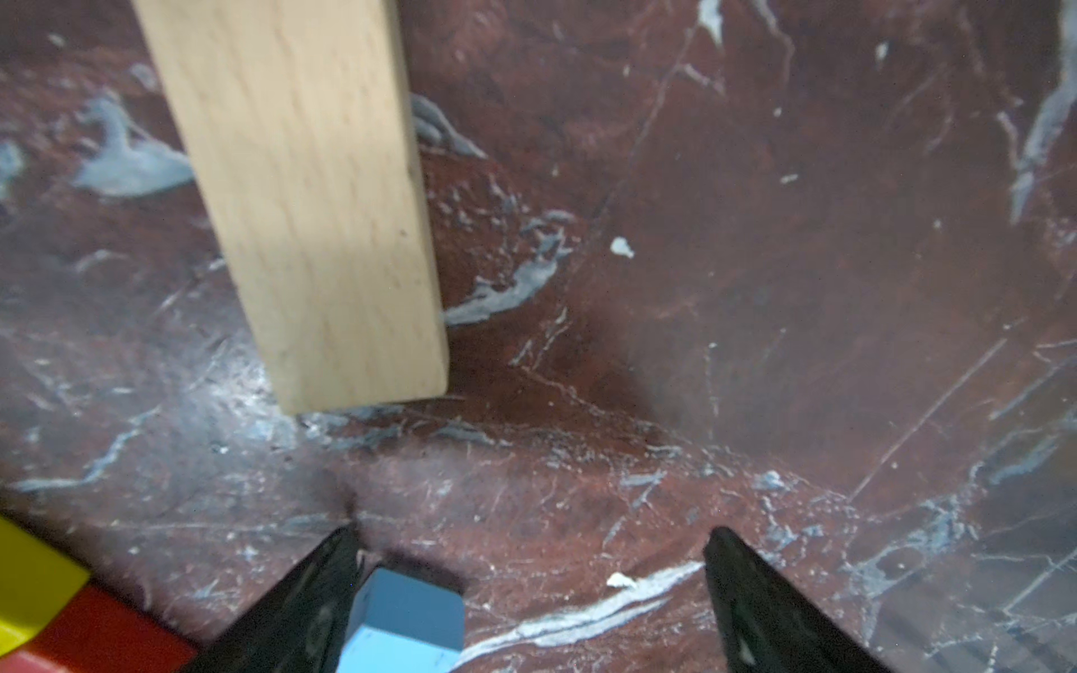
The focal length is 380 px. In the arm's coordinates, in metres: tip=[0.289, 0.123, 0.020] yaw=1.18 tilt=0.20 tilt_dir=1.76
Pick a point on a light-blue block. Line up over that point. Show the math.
Light-blue block: pixel (405, 622)
Spot straight below the gripper: (526, 511)
Offset right in the picture ≈ -0.033 m
Offset up in the picture ≈ -0.022 m
Picture right, in the arm's axes = (cos(yaw), sin(yaw)) = (cos(1.18), sin(1.18)) = (0.381, 0.925)
Picture up, in the arm's axes = (-sin(yaw), cos(yaw)) = (-0.925, 0.381)
Move = offset right × picture right + offset up × picture up = -0.033 × (0.381, 0.925) + (-0.022) × (-0.925, 0.381) = (0.008, -0.039) m
Target = tip + move = (0.289, 0.123) + (0.008, -0.039) = (0.297, 0.084) m
Distance to move = √(0.008² + (-0.039)²) = 0.040 m
Lined up already (within 0.02 m)? 0.040 ≥ 0.02, so no
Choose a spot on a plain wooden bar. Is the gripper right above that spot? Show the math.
Plain wooden bar: pixel (282, 75)
Spot straight below the gripper: (526, 511)
Offset right in the picture ≈ -0.035 m
Offset up in the picture ≈ 0.093 m
Picture right, in the arm's axes = (cos(yaw), sin(yaw)) = (cos(1.18), sin(1.18)) = (0.381, 0.925)
Picture up, in the arm's axes = (-sin(yaw), cos(yaw)) = (-0.925, 0.381)
Move = offset right × picture right + offset up × picture up = -0.035 × (0.381, 0.925) + 0.093 × (-0.925, 0.381) = (-0.099, 0.003) m
Target = tip + move = (0.289, 0.123) + (-0.099, 0.003) = (0.190, 0.126) m
Distance to move = √((-0.099)² + 0.003²) = 0.099 m
Lined up (within 0.02 m)? 0.099 ≥ 0.02, so no
